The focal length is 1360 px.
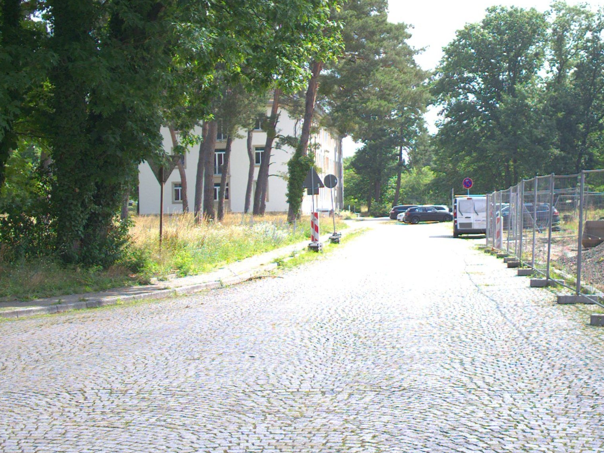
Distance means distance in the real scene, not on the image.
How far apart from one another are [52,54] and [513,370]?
17.6 meters

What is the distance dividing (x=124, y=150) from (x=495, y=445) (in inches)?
713

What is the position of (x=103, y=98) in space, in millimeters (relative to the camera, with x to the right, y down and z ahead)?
(-3699, -2368, 25324)

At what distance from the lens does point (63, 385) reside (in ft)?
38.8

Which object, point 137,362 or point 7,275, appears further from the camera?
point 7,275

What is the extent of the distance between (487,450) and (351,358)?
5.12 m

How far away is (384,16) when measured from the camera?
7726cm

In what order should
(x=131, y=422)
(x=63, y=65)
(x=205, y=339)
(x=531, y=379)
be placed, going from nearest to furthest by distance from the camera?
(x=131, y=422) → (x=531, y=379) → (x=205, y=339) → (x=63, y=65)

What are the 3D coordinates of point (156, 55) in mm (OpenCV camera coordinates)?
(-2773, -3233, 25817)

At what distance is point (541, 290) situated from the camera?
75.5 ft

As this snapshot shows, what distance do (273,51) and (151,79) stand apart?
428 centimetres

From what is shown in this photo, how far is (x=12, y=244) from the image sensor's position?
27.3 m

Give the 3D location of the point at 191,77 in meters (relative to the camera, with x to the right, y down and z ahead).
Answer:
(-2.09, -2.80, 25.71)

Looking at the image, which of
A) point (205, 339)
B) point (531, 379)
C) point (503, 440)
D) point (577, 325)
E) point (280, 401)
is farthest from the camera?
point (577, 325)

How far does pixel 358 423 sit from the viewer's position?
9717mm

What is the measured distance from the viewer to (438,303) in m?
20.7

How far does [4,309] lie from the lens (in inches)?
854

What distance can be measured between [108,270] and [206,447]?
59.0 feet

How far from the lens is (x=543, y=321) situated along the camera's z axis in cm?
1779

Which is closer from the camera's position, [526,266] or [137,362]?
[137,362]

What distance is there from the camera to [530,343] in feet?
49.5

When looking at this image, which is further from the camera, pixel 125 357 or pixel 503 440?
pixel 125 357

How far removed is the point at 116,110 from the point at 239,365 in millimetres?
12778
